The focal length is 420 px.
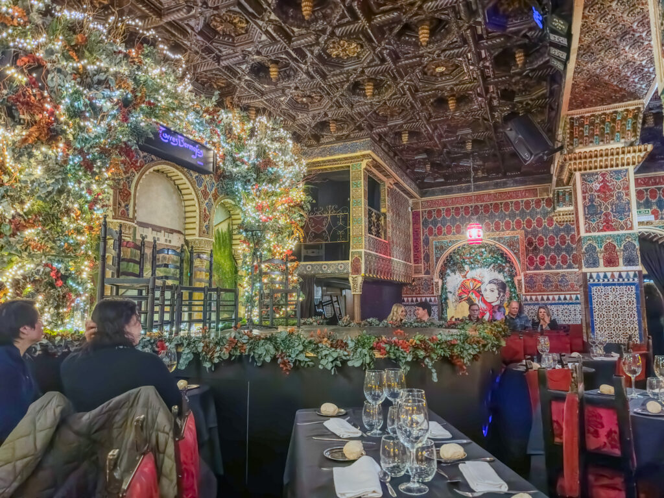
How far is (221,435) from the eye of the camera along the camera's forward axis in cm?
352

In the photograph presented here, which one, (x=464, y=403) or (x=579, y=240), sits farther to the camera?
(x=579, y=240)

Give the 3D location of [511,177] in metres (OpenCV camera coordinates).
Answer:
(5.08, -2.02, 11.99)

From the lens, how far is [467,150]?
10.0 m

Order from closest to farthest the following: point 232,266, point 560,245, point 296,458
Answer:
point 296,458 → point 232,266 → point 560,245

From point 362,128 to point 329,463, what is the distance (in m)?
8.10

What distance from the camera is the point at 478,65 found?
6480 millimetres

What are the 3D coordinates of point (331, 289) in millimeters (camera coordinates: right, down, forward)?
(-27, 1110, 11625)

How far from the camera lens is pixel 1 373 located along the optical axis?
7.06 feet

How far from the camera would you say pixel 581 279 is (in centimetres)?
677

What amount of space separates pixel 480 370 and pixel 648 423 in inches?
55.2

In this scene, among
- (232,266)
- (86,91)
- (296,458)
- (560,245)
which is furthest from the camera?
(560,245)

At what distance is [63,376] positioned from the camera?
212cm

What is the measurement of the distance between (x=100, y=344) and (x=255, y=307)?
6188 millimetres

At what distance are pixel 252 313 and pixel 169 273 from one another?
7.59 ft

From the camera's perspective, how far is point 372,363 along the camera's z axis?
329cm

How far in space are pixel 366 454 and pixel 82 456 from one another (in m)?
1.04

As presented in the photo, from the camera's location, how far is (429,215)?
12898mm

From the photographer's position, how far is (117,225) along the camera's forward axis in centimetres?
643

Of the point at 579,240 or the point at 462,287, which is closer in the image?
the point at 579,240

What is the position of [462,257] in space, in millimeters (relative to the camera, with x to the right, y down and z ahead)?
(3829, 258, 12500)

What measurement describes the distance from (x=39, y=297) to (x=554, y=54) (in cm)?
660

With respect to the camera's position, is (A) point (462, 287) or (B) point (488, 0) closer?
(B) point (488, 0)
